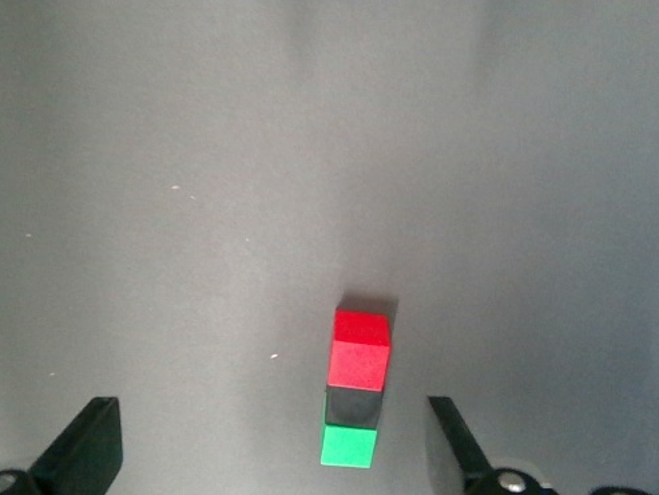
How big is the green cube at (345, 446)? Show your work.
Physical span ≈ 3.4 cm
Opposite edges: (322, 444), (373, 450)
Span in the image = √((373 − 322)² + (450 − 444)²) = 51 px
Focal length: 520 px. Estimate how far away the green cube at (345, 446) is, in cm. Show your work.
Distance from the camera = focal length × physical span ÷ span in the image = 520 × 3.4 ÷ 51 = 34.7 cm
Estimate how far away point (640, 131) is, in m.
0.285
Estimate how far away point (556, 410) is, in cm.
36.0
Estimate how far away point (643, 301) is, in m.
0.325
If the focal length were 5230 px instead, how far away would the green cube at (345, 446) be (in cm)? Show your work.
Distance from the camera = focal length × physical span ÷ span in the image = 5230 × 3.4 ÷ 51 = 348.7 cm
